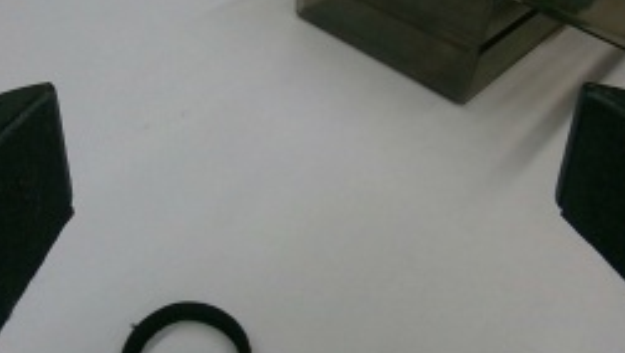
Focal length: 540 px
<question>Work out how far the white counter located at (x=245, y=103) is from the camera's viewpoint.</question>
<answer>0.303 m</answer>
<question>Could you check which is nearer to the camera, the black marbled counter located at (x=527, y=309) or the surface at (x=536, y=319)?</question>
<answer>I don't see any black marbled counter in this image.</answer>
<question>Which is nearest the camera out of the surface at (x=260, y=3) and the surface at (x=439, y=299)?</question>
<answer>The surface at (x=439, y=299)</answer>
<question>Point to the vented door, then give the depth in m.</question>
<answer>I can't see the vented door here.</answer>
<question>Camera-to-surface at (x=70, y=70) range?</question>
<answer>0.315 m</answer>
